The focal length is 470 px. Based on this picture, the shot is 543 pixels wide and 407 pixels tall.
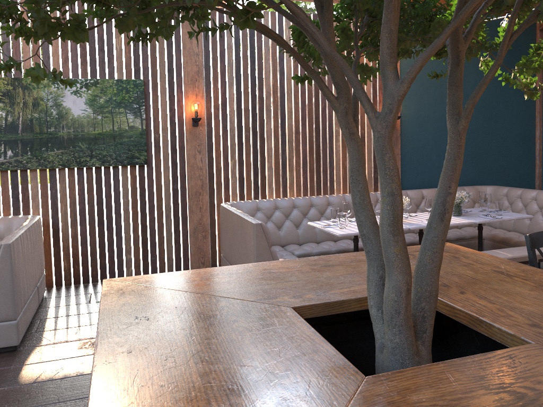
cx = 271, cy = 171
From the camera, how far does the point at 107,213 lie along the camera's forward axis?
5447mm

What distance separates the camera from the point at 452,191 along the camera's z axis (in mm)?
1438

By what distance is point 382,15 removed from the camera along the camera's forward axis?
204cm

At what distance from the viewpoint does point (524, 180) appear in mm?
7387

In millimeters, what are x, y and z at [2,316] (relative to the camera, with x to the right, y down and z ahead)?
(-2057, 1105, 3593)

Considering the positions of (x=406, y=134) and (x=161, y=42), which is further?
(x=406, y=134)

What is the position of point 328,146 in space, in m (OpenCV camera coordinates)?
(0.76, -0.34, 6.28)

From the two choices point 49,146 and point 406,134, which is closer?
point 49,146

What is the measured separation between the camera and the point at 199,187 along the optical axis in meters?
5.76

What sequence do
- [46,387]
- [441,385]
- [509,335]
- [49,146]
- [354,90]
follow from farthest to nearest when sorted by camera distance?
[49,146], [46,387], [509,335], [354,90], [441,385]

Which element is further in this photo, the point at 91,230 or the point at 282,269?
the point at 91,230

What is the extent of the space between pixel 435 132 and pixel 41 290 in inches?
215

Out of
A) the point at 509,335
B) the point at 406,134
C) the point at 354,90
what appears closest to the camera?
the point at 354,90

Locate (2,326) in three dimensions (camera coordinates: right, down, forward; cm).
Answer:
(-206, 118, 359)

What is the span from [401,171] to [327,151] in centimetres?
119

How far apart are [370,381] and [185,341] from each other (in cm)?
55

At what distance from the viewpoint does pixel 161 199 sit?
5.63m

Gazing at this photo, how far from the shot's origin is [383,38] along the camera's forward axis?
1232 mm

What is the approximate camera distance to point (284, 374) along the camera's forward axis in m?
1.14

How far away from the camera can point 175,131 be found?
564 centimetres

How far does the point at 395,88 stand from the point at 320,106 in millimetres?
5058

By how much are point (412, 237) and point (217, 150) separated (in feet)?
8.95

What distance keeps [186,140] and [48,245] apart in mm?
1954
